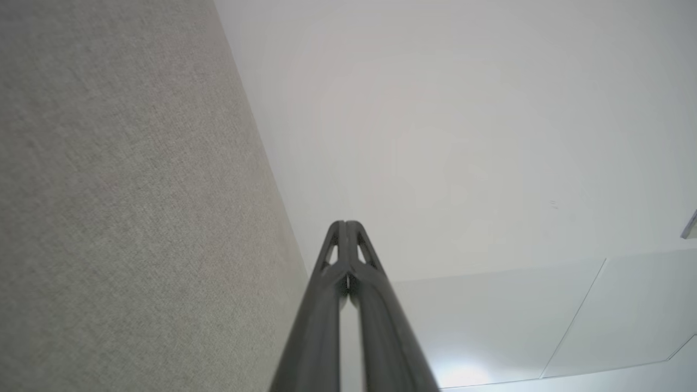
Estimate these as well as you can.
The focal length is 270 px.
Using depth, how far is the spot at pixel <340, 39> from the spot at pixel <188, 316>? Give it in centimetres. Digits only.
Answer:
46.8
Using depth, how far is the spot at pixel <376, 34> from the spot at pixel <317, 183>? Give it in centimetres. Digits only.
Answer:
34.5
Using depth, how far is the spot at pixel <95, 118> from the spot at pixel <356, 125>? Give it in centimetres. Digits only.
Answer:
44.8
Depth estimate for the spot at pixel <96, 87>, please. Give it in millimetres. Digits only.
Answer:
149
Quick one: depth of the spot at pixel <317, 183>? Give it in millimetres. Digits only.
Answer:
654
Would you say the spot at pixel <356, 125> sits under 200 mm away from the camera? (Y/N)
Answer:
N
